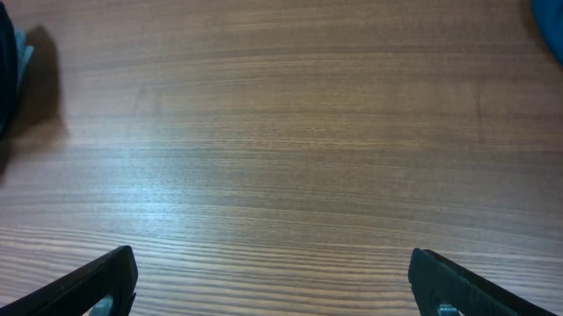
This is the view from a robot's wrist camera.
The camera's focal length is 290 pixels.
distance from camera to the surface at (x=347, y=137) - 14.7 inches
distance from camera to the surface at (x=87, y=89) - 18.1 inches
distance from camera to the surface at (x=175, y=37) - 18.6 inches
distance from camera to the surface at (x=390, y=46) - 16.3 inches
